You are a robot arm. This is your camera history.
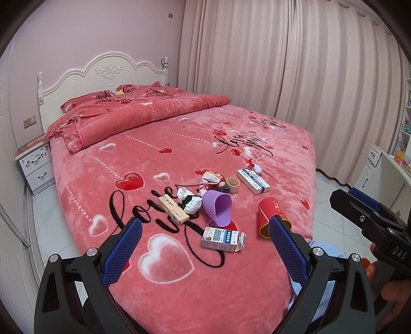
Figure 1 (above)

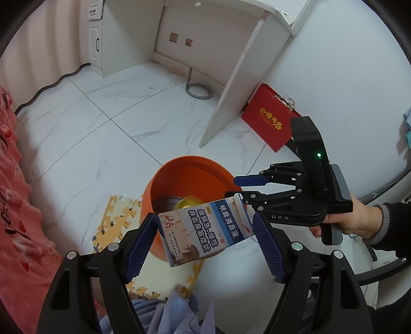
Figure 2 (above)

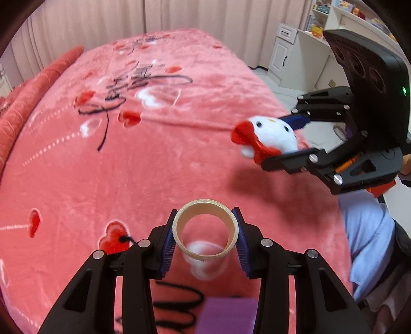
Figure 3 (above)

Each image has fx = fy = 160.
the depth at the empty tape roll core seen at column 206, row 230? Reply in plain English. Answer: The range from the camera to the empty tape roll core seen at column 206, row 230 is 17.7 centimeters.
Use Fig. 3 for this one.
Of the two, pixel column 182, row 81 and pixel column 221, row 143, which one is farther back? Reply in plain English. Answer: Checking pixel column 182, row 81 against pixel column 221, row 143, the farther from the camera turns out to be pixel column 182, row 81.
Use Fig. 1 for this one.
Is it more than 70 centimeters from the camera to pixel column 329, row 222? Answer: Yes
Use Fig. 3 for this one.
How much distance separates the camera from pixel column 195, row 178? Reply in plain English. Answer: Pixel column 195, row 178 sits 20.9 centimeters from the camera.
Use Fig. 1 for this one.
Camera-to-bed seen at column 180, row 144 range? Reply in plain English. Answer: The bed seen at column 180, row 144 has a depth from the camera of 69.4 centimeters.
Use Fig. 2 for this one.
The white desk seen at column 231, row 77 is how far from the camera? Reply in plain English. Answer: From where the picture was taken, the white desk seen at column 231, row 77 is about 48.4 centimeters away.
